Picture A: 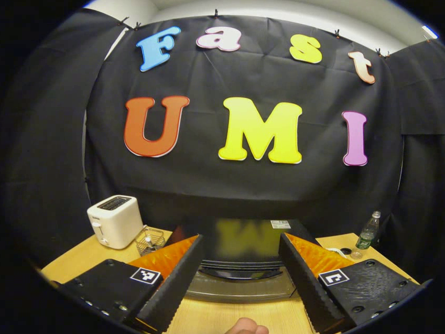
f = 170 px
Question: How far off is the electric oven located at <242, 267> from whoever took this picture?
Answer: Roughly 22.4 cm

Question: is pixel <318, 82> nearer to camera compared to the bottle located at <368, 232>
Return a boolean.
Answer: False

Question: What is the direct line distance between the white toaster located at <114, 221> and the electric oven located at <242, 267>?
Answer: Roughly 40.1 cm

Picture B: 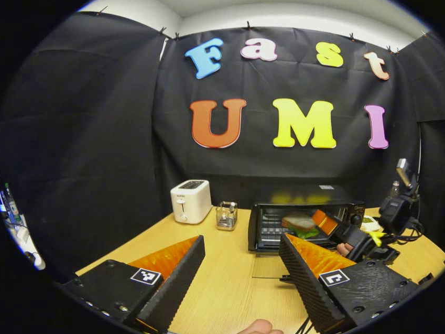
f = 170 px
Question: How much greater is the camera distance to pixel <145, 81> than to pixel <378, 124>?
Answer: Roughly 20.2 cm

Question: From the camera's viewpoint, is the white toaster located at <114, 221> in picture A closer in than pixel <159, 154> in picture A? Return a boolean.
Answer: True

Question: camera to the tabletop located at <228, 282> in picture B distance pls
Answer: Roughly 32.0 cm

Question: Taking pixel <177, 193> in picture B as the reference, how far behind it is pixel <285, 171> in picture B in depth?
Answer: Roughly 16.1 cm

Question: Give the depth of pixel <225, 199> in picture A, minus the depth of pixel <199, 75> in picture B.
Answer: -23.7 cm

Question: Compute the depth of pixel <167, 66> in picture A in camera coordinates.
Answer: Roughly 63.0 cm

